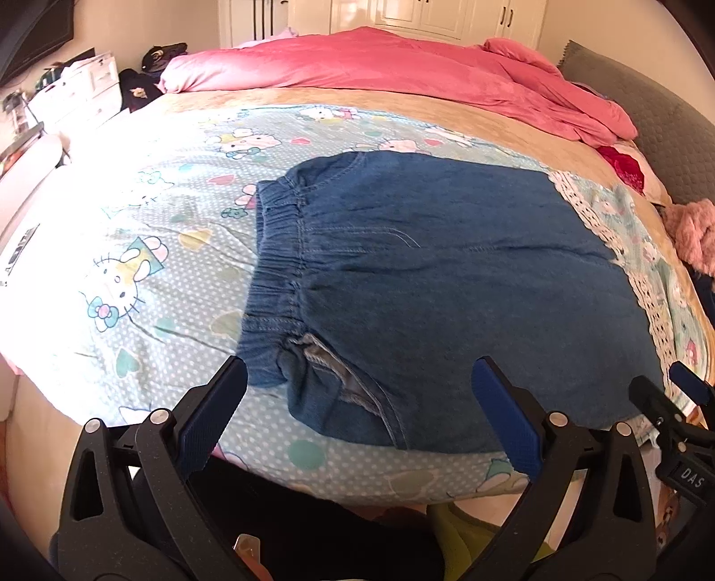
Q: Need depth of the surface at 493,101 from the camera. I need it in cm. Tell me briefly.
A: From where the picture was taken, the surface at 493,101 is about 63.5 cm away.
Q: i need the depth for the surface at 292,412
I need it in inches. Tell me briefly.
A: In this image, the depth of the surface at 292,412 is roughly 5.7 in.
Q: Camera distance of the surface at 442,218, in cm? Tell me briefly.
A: Looking through the camera, the surface at 442,218 is about 26.3 cm away.
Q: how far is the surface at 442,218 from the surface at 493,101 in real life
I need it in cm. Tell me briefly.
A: The distance from the surface at 493,101 to the surface at 442,218 is 71.1 cm.
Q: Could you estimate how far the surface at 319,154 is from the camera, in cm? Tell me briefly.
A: The surface at 319,154 has a depth from the camera of 34.8 cm.
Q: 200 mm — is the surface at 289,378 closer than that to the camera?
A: Yep.
